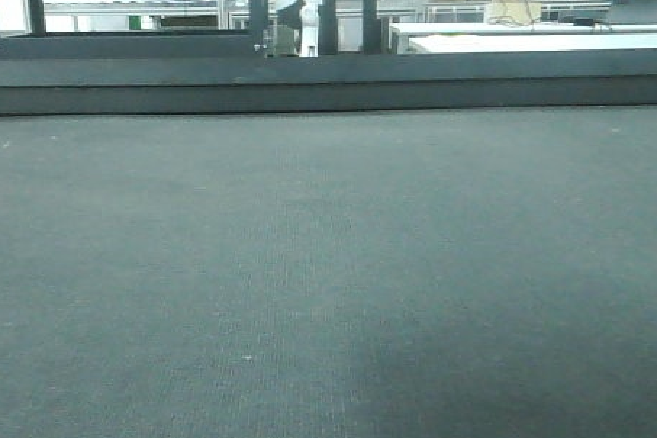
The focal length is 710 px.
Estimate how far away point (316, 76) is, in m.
1.05
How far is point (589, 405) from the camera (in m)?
0.33
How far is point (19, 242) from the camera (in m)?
0.57
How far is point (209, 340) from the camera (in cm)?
41.2
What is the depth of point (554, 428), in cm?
31.8
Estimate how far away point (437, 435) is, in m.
0.32
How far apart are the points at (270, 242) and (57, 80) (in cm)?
66.9
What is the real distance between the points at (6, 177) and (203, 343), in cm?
45.8
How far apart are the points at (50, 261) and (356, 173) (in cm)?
34.6
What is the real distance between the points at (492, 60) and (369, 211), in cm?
53.3
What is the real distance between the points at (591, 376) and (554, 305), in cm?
8.4
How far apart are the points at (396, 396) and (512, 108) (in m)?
0.82
